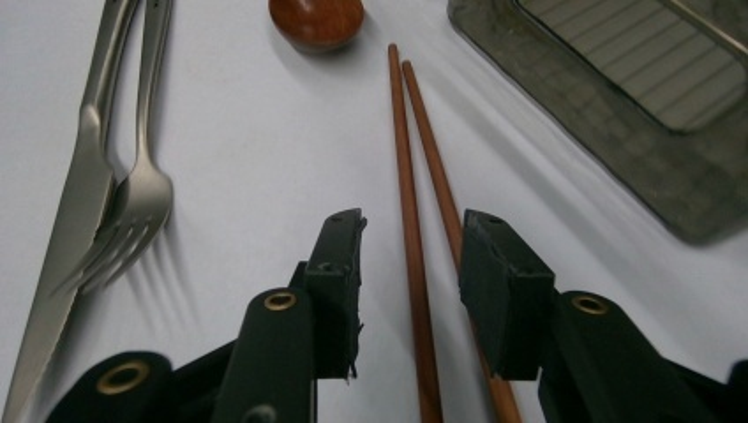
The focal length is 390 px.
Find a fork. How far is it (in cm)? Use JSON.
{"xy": [136, 219], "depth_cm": 14.4}
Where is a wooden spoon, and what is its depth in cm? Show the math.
Location: (318, 23)
Edges: (276, 26), (360, 26)
Size in pixels = 360 − 276 = 84 px
Actual size ≈ 3.9 cm
Distance from the camera = focal length × actual size / size in pixels = 390 × 3.9 / 84 = 18.1 cm
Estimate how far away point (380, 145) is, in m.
0.159
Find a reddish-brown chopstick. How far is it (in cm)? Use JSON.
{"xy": [429, 400], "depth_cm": 11.8}
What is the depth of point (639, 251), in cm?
14.1
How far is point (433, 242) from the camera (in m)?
0.140
